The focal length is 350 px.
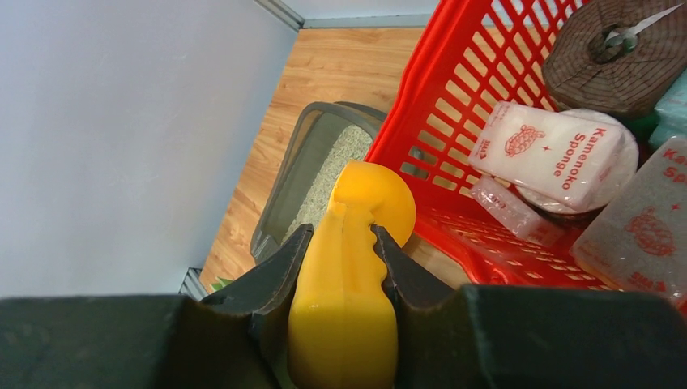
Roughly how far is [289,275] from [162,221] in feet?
2.961

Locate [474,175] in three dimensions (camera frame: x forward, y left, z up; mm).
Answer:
(377, -146, 18)

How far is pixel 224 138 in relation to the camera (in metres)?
0.909

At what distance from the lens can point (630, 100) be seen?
285 mm

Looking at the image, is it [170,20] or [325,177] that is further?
[170,20]

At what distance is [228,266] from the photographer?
2.769 feet

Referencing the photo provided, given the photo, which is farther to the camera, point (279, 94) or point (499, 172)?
point (279, 94)

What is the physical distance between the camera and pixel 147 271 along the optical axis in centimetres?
89.7

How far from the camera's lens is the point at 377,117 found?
0.534 meters

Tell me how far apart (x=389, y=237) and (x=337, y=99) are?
63.0 centimetres

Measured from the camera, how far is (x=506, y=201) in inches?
13.16

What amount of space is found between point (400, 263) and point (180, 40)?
0.848m

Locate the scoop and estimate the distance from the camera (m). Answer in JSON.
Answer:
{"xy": [364, 203], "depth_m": 0.173}

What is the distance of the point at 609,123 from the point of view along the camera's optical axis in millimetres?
270

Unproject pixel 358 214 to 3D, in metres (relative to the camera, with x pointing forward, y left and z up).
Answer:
(0.153, -0.008, -0.010)

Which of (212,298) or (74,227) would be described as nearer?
(212,298)

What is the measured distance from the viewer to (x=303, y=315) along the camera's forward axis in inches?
2.91

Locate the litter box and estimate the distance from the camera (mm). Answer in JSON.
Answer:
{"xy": [301, 162], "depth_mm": 662}

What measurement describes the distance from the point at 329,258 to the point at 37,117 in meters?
0.821
